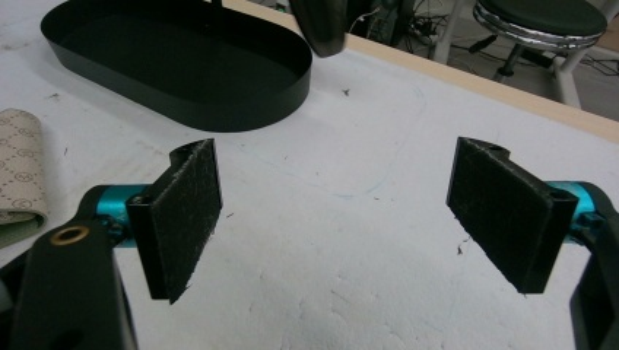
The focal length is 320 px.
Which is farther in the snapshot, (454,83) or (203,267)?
(454,83)

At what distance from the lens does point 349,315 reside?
178mm

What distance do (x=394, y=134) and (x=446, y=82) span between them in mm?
115

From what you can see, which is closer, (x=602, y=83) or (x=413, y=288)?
(x=413, y=288)

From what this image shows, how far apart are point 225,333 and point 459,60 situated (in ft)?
6.287

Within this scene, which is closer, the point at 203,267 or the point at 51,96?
the point at 203,267

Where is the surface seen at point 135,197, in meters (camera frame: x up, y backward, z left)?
(-0.005, -0.074, 0.041)

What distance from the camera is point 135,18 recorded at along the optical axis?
0.397 meters

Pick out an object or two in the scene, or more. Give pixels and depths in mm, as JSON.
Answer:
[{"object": "pouch", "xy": [18, 171], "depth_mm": 200}]

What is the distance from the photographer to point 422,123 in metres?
0.295

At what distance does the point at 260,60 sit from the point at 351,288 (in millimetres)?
263

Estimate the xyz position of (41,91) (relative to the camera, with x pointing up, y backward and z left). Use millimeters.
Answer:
(78, -293, 249)

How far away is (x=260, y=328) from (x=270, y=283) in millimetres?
25

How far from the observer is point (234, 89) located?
31.0 cm

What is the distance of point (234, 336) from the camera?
16.7 centimetres

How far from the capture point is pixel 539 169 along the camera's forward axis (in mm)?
263

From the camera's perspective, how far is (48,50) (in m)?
0.340

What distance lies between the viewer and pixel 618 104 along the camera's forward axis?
152.0 cm
